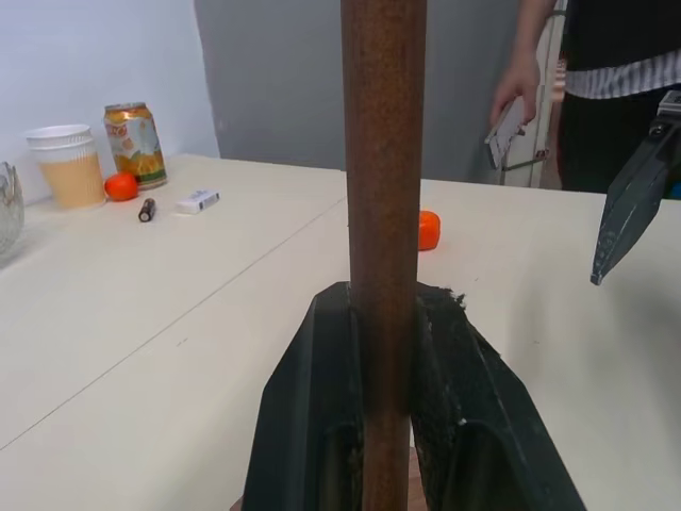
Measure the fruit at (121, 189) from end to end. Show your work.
True span ~ 3.8 cm
Opposite edges: (121, 174), (121, 200)
Span in pixels = 200 - 174 = 26 px
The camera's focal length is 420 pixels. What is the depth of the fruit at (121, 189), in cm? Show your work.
Depth = focal length * true span / span in pixels = 420 * 3.8 / 26 = 61.4 cm
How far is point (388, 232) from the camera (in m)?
0.072
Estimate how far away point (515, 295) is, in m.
0.325
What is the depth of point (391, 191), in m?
0.071
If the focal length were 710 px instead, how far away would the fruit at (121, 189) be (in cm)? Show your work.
Depth = focal length * true span / span in pixels = 710 * 3.8 / 26 = 103.8 cm
